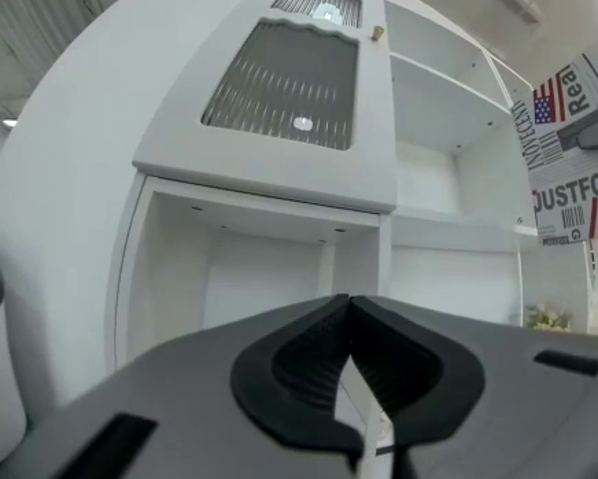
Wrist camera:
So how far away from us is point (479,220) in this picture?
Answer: 23.9 cm
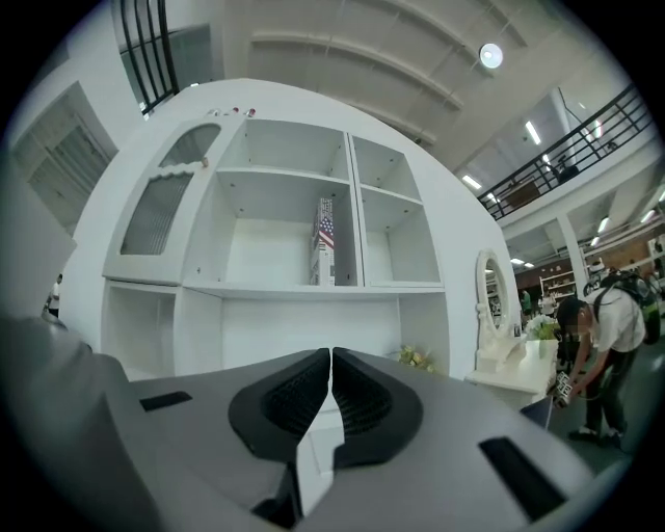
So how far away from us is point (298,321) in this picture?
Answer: 53.1 cm
